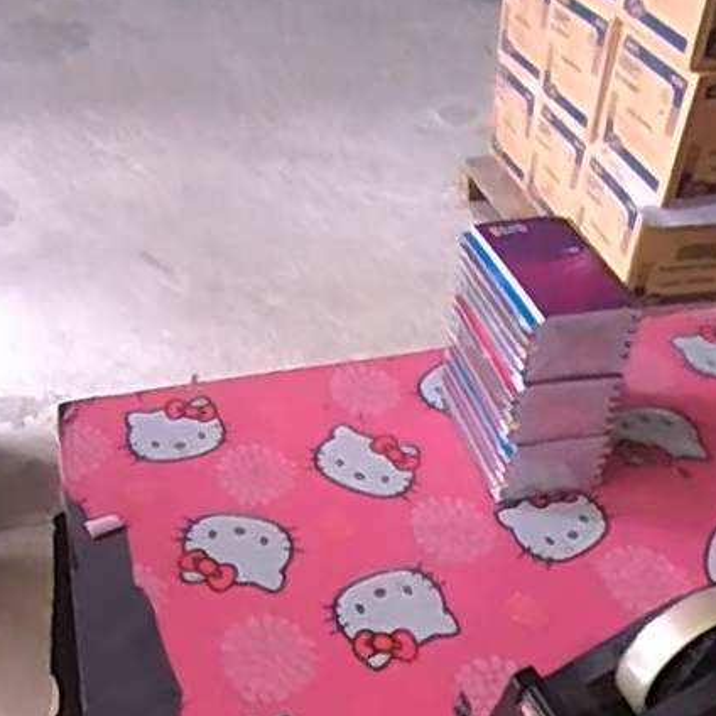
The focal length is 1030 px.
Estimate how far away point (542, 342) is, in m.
0.766
